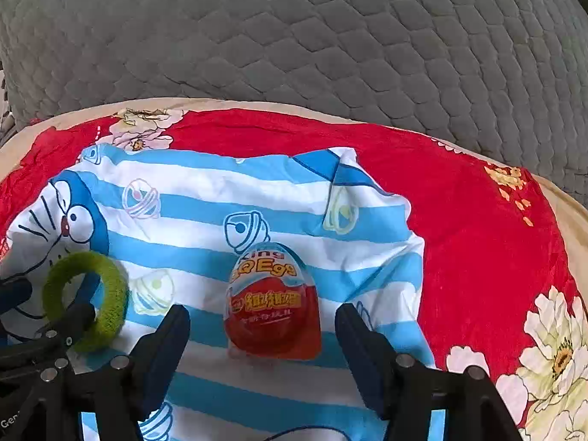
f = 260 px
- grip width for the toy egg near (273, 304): 48 millimetres
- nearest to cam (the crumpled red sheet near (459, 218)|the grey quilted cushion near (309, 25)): The crumpled red sheet
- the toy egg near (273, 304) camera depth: 123 millimetres
